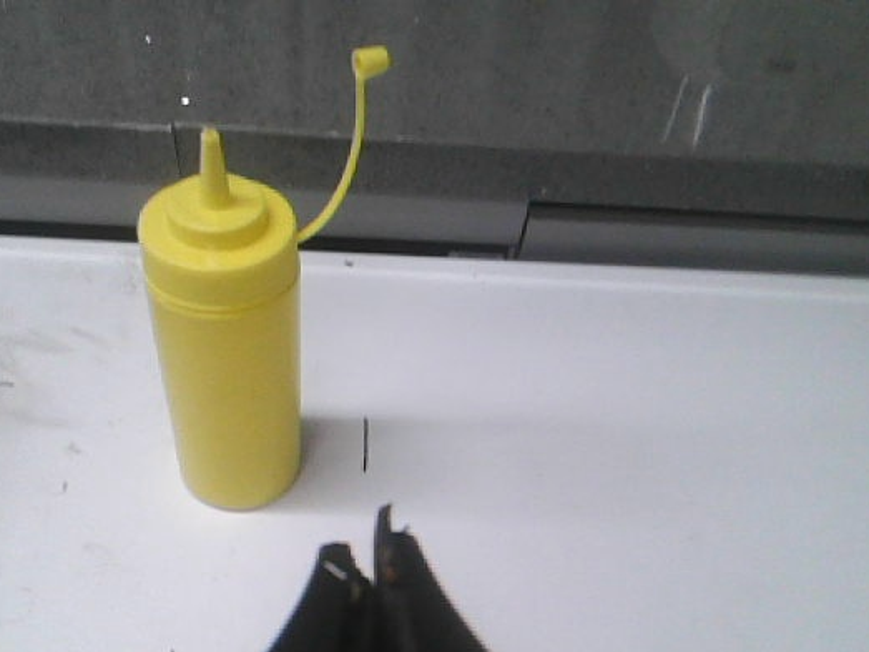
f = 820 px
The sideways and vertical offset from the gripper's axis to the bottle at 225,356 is 2.2in to the left and 1.4in down.
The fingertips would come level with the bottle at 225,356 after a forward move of 8.2in.
